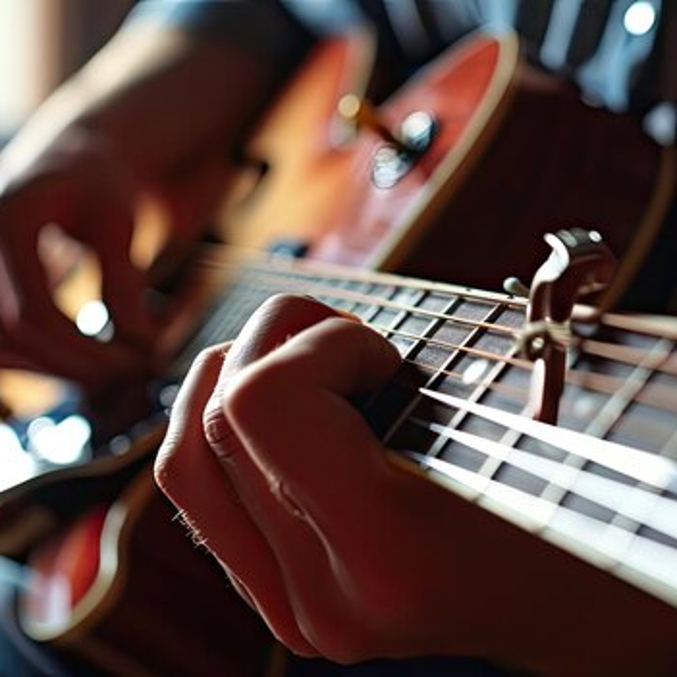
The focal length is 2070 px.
I need the actual distance from the spot at [581, 328] to the capo lever located at [558, 311], not the on-screen one.
a) 2.3 cm
b) 1.2 cm
a)
Depth to the capo lever, please.
a) 133.1 cm
b) 30.5 cm
c) 278.0 cm
d) 63.7 cm
d)
From the camera, how far is the spot at [269, 475]?
a) 38.8 cm
b) 111.9 cm
c) 65.9 cm
c)
What's the camera's distance to the spot at [581, 328]?
a) 65.8 cm
b) 14.6 cm
c) 31.0 cm
a)
Tell me the depth offset from the spot at [286, 367] to the spot at [494, 124].
a) 14.2 cm
b) 29.9 cm
b)
Give me the direct distance from the spot at [494, 124] to the spot at [269, 475].
a) 52.1 cm
b) 33.5 cm
b)
